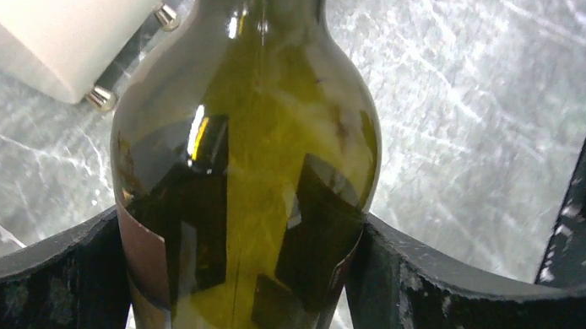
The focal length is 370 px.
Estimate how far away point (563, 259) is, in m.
0.283
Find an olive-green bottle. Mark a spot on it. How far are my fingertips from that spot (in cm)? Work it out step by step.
Where the fingertips would meet: at (243, 205), depth ≈ 14.9 cm
Olive-green bottle: at (245, 145), depth ≈ 7.6 cm
Ahead = object depth - fingertip depth = 7.6 - 14.9 = -7.3 cm
Right of the fingertips ≈ 0.3 cm
Down from the fingertips ≈ -2.1 cm
Total distance = sqrt(ahead^2 + right^2 + down^2) = sqrt((-7.3)^2 + 0.3^2 + (-2.1)^2) = 7.6 cm
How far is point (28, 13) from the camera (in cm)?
24.7
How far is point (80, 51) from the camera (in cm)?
30.0
